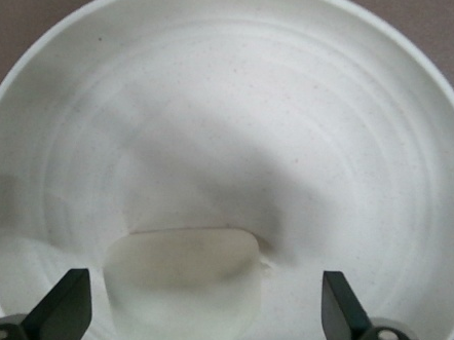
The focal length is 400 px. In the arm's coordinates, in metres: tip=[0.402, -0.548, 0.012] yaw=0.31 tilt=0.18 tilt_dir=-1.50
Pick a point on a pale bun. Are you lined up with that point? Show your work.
Pale bun: pixel (185, 289)
Going straight down, the gripper lands at: (206, 294)
Offset right in the image ≈ -0.007 m
Offset up in the image ≈ 0.008 m
Image right, in the arm's axes = (cos(yaw), sin(yaw)) = (cos(0.31), sin(0.31)) = (0.952, 0.305)
Image up, in the arm's axes = (-sin(yaw), cos(yaw)) = (-0.305, 0.952)
Move = offset right * image right + offset up * image up = -0.007 * (0.952, 0.305) + 0.008 * (-0.305, 0.952) = (-0.009, 0.005) m
New position = tip + move = (0.402, -0.548) + (-0.009, 0.005) = (0.393, -0.543) m
Distance to move = sqrt((-0.009)^2 + 0.005^2) = 0.010 m
Lined up (within 0.02 m)? 0.010 < 0.02, so yes
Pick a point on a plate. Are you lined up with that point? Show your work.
Plate: pixel (237, 88)
Going straight down, the gripper lands at: (206, 294)
Offset right in the image ≈ 0.014 m
Offset up in the image ≈ 0.083 m
Image right, in the arm's axes = (cos(yaw), sin(yaw)) = (cos(0.31), sin(0.31)) = (0.952, 0.305)
Image up, in the arm's axes = (-sin(yaw), cos(yaw)) = (-0.305, 0.952)
Move = offset right * image right + offset up * image up = 0.014 * (0.952, 0.305) + 0.083 * (-0.305, 0.952) = (-0.012, 0.083) m
New position = tip + move = (0.402, -0.548) + (-0.012, 0.083) = (0.390, -0.465) m
Distance to move = sqrt((-0.012)^2 + 0.083^2) = 0.084 m
Lined up (within 0.02 m)? 0.084 >= 0.02, so no
